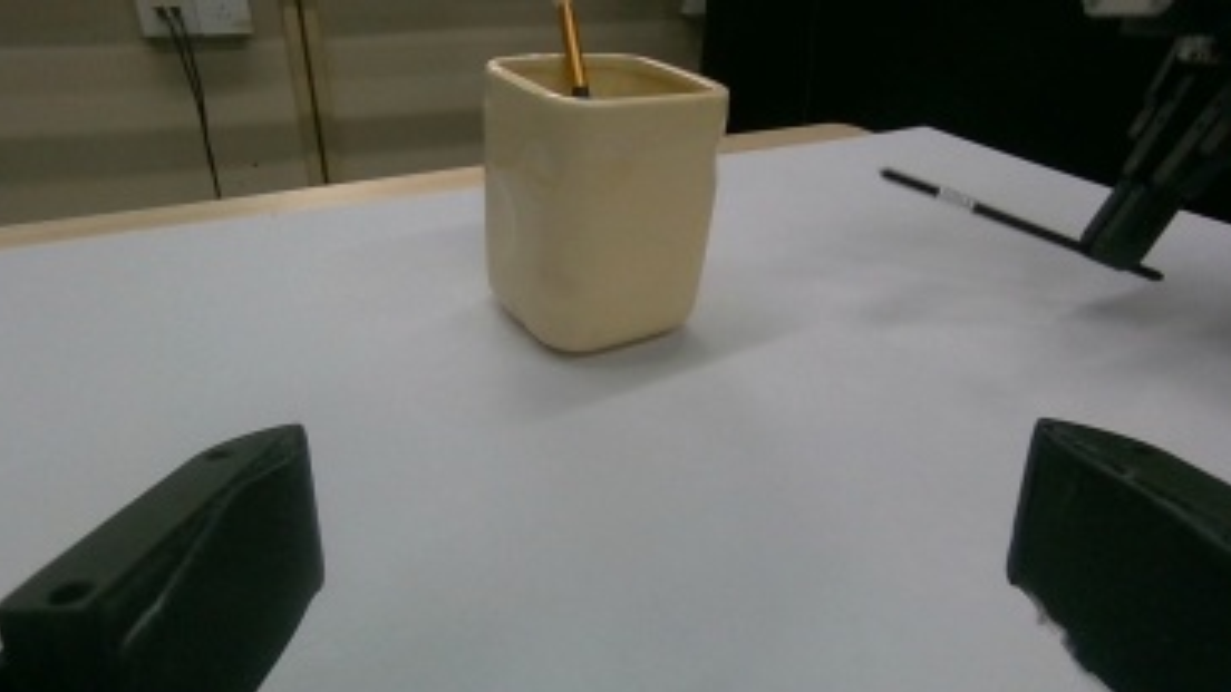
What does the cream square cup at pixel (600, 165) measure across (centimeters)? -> 9.7
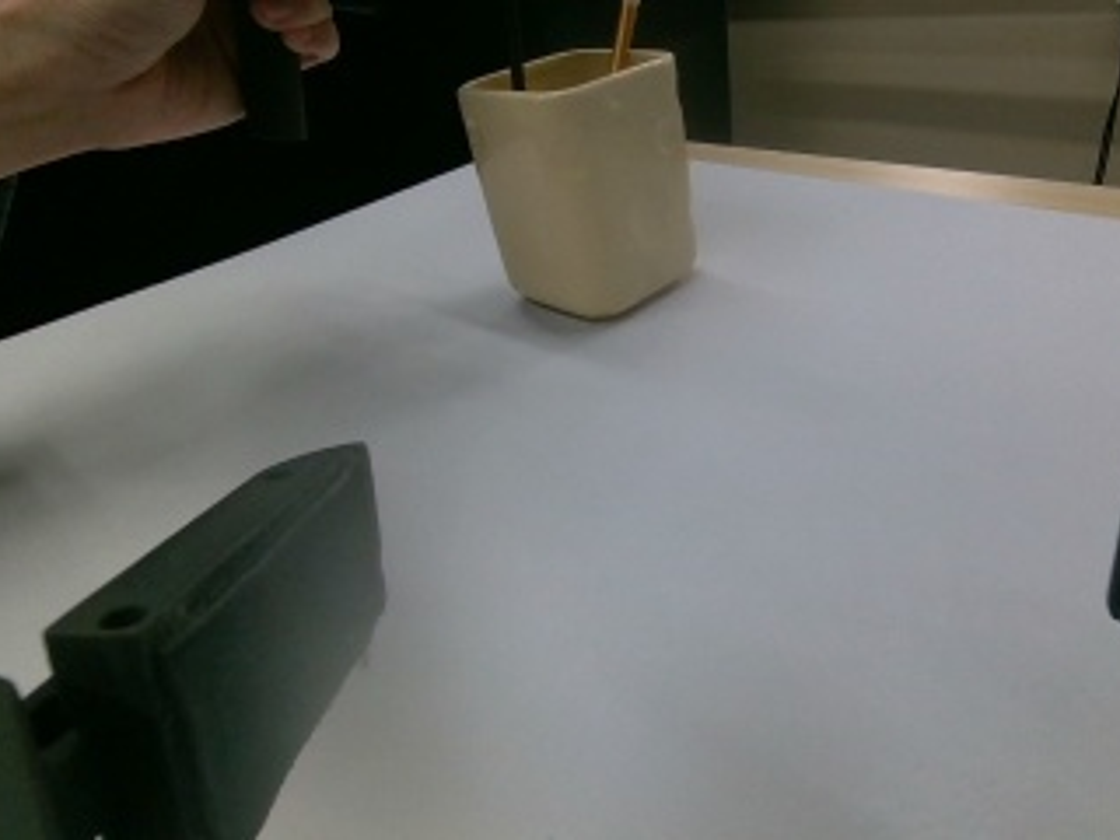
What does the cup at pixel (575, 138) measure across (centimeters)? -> 9.8
